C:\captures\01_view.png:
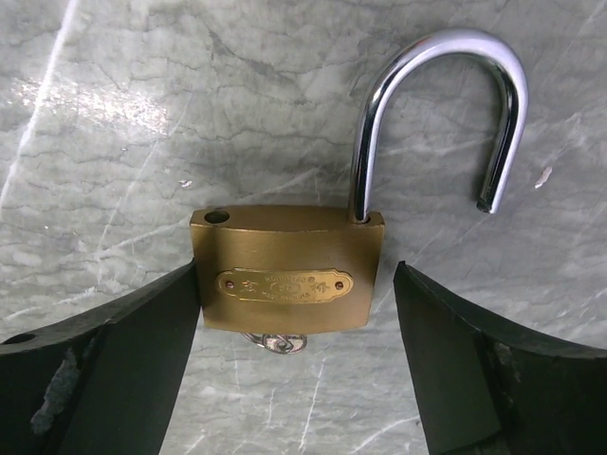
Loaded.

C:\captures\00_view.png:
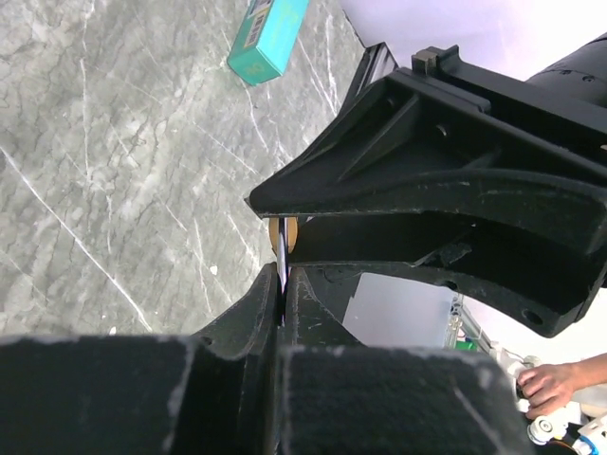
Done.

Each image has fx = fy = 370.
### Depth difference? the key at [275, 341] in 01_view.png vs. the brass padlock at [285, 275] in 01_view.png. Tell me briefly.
Around 1.3 inches deeper.

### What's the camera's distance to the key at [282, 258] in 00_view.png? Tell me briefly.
Somewhere near 5.6 inches.

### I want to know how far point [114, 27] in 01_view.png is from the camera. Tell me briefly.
Point [114, 27] in 01_view.png sits about 4.1 inches away.

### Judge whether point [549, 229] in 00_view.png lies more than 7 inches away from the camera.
Nope

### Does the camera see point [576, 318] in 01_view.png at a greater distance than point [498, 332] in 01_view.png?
Yep

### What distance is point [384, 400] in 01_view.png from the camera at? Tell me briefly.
I'd estimate 8.2 inches.

